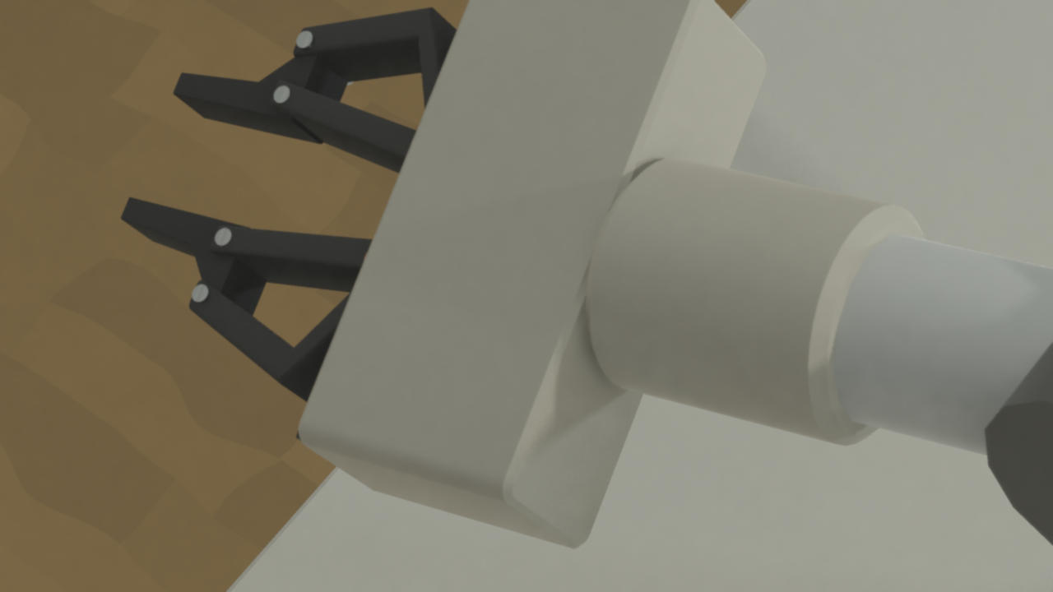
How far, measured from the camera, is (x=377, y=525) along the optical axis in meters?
1.164

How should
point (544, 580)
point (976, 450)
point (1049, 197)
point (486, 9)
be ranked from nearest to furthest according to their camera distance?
point (976, 450)
point (486, 9)
point (544, 580)
point (1049, 197)

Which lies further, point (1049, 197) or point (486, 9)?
point (1049, 197)

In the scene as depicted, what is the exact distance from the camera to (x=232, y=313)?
33.80 inches

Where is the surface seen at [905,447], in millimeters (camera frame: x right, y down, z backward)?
(126, 50, -1184)

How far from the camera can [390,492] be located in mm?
848

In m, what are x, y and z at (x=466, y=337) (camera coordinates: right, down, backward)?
(-0.014, 0.009, -0.812)

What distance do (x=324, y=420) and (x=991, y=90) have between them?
50.3 centimetres

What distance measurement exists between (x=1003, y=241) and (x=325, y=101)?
1.383 feet

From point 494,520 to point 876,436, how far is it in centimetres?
38.0

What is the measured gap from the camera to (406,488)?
0.832 meters

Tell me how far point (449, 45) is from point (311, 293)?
146.7 centimetres

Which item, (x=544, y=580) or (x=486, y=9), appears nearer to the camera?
(x=486, y=9)

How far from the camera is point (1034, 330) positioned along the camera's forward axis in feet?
2.461

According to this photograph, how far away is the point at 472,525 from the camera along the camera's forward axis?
3.822 feet

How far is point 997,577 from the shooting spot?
3.798 feet

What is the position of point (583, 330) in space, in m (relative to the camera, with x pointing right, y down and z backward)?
(0.013, 0.008, -0.806)

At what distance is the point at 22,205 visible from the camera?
7.756 feet

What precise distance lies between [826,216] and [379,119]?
0.426 feet

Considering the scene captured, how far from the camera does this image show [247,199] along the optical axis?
7.776 feet

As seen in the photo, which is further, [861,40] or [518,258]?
[861,40]

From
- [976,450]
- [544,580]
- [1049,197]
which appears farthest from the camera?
[1049,197]

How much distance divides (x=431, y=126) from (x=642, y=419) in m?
0.365
